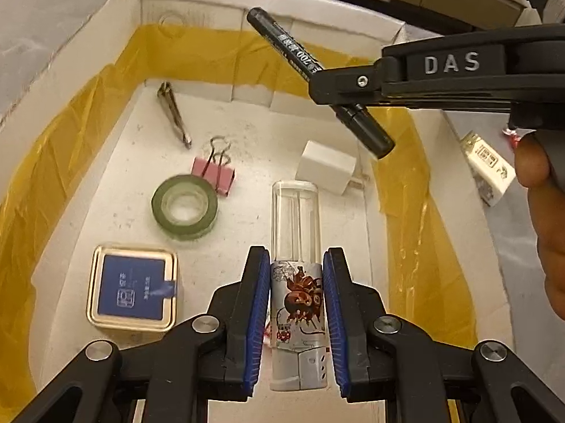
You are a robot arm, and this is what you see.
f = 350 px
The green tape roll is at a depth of 24 centimeters.
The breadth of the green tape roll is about 5 centimeters.
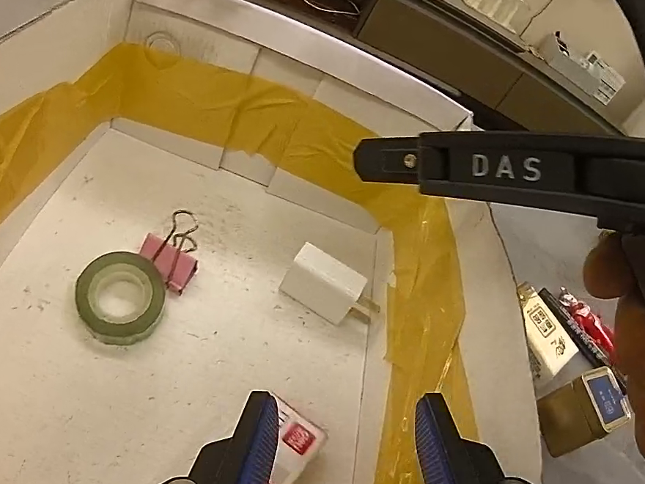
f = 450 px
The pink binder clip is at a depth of 23 centimeters.
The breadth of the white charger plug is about 4 centimeters.
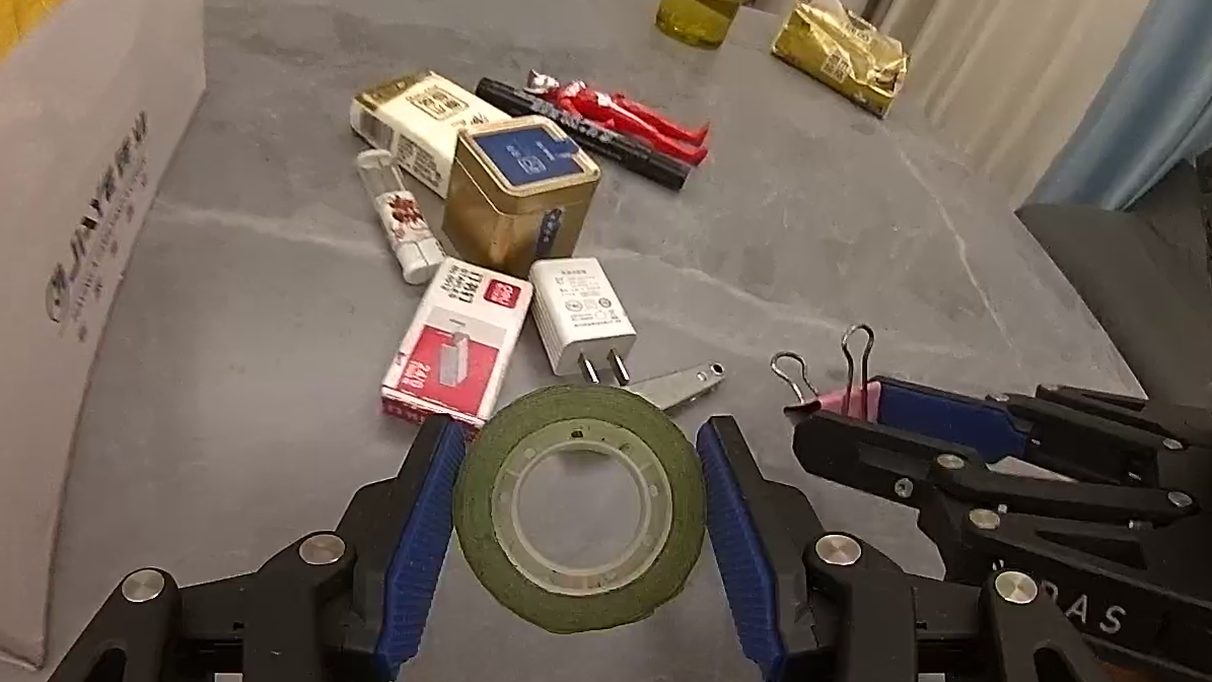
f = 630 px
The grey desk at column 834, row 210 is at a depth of 39 centimeters.
